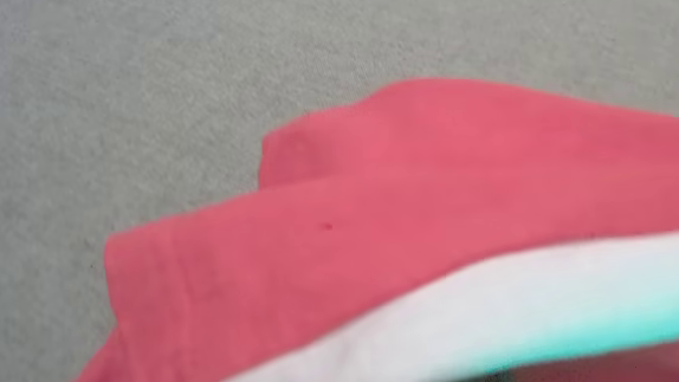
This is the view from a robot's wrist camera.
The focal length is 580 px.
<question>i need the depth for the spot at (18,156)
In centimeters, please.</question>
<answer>21 cm</answer>
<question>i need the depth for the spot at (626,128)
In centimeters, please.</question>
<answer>12 cm</answer>
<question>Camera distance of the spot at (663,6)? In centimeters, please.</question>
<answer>22 cm</answer>
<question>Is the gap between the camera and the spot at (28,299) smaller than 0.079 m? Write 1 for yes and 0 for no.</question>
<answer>0</answer>
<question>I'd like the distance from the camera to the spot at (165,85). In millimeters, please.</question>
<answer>229 mm</answer>
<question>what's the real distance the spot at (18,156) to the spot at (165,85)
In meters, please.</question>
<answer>0.05 m</answer>
